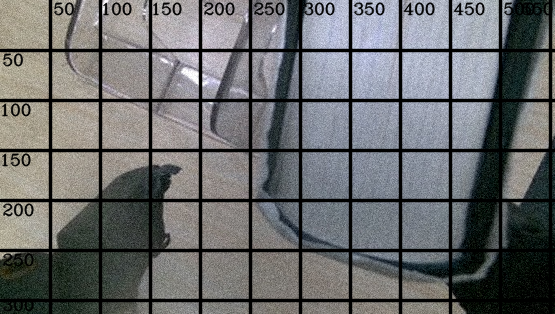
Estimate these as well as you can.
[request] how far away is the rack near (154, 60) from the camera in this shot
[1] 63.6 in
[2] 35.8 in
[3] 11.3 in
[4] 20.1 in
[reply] [3] 11.3 in
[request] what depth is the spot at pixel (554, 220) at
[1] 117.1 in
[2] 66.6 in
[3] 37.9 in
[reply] [3] 37.9 in
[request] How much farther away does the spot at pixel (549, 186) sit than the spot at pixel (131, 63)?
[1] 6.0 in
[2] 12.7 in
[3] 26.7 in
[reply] [3] 26.7 in
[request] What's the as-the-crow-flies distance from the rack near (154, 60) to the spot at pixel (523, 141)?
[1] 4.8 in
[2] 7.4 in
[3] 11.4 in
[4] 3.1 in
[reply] [3] 11.4 in
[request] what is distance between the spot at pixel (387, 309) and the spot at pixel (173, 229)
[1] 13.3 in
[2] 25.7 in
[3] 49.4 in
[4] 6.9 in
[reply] [4] 6.9 in
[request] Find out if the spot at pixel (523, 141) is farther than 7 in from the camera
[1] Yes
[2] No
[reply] [1] Yes
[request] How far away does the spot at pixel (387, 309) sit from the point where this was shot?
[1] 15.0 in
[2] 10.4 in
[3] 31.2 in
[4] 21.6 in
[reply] [2] 10.4 in
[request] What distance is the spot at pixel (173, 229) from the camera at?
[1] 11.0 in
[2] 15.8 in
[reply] [1] 11.0 in
